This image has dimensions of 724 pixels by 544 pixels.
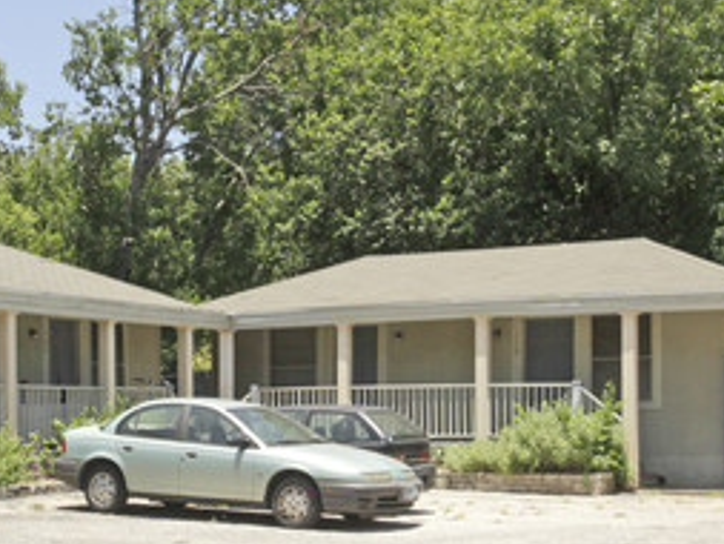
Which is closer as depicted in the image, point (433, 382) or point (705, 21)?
point (433, 382)

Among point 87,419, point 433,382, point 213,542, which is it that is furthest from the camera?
point 433,382

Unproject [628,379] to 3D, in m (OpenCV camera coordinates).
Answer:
(4.08, 1.68, 22.08)

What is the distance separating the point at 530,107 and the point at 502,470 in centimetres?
1573

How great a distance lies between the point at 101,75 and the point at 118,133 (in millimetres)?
1803

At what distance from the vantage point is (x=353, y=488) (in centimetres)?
1492

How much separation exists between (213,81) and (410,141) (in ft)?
28.5

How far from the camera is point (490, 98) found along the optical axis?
36201 mm

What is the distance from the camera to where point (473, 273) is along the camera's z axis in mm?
26126

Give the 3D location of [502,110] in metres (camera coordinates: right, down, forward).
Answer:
(3.48, -4.05, 36.18)

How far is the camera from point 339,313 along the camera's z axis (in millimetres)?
24218

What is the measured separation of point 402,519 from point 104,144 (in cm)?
2812

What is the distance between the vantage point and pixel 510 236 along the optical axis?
35923 mm

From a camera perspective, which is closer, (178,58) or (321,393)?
(321,393)

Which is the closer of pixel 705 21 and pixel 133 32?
pixel 705 21

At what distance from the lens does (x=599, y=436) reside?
21446mm

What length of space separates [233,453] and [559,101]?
2112cm

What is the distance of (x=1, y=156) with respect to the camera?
5058cm

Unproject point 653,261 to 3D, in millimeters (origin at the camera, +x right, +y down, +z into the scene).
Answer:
(5029, -147, 25021)

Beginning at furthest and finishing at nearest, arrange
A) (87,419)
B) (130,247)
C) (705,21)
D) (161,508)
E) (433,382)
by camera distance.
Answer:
1. (130,247)
2. (705,21)
3. (433,382)
4. (87,419)
5. (161,508)

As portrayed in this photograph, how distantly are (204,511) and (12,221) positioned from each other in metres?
27.2

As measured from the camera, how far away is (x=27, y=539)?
13368 millimetres

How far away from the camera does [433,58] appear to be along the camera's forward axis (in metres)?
37.6
